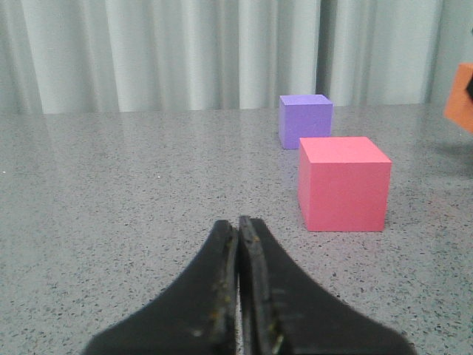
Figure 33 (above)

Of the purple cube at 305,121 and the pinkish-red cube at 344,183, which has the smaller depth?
pinkish-red cube

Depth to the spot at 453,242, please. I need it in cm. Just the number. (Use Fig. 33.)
27.9

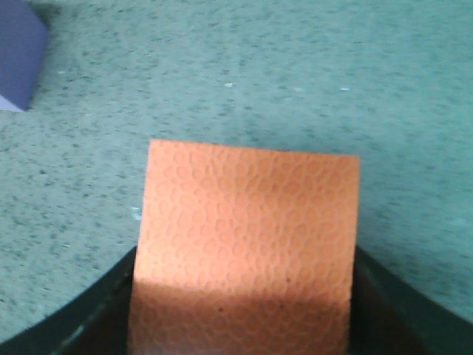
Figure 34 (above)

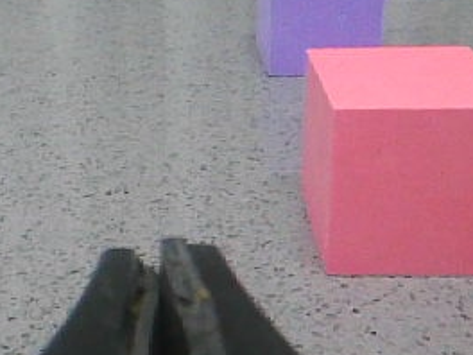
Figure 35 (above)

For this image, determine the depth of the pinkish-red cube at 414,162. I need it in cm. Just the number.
28.7

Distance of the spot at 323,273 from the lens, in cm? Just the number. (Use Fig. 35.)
30.5

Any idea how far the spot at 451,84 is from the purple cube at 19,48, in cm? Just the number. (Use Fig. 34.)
25.9

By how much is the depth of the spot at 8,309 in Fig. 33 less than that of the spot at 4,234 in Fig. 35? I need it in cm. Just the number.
10.0

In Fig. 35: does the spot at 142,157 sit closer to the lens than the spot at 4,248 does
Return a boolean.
False

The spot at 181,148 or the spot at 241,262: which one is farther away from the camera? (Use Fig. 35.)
spot at 181,148

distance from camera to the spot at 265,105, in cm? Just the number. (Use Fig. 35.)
44.5

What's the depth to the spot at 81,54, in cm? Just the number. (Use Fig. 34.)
24.1

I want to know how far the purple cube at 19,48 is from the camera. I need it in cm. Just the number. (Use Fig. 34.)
21.6

